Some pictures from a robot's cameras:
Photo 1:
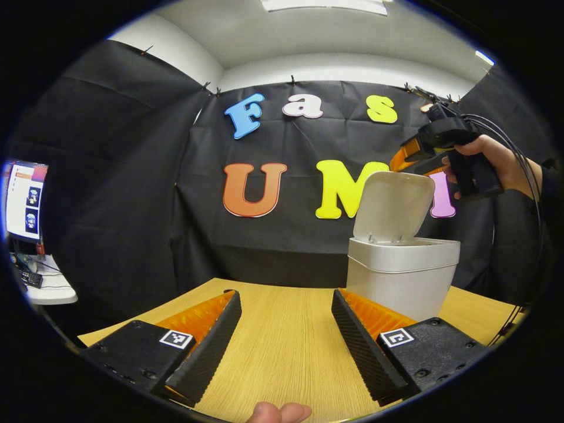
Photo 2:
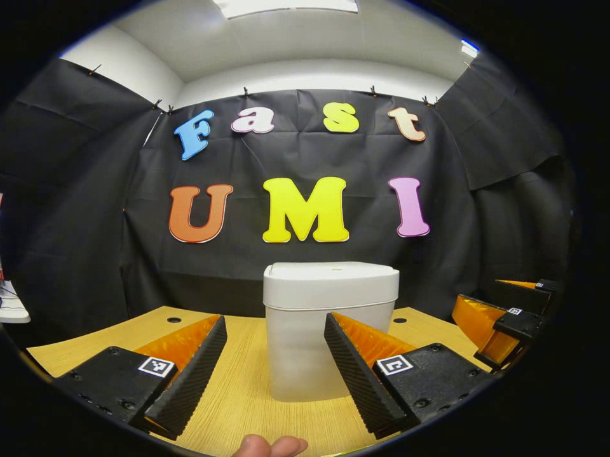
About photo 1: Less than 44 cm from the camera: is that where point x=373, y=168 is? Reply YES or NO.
NO.
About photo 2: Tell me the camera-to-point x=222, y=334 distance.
12.0 cm.
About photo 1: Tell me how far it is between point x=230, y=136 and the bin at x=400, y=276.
98.0 cm.
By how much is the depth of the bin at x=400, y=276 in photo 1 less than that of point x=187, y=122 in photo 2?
60.1 cm.
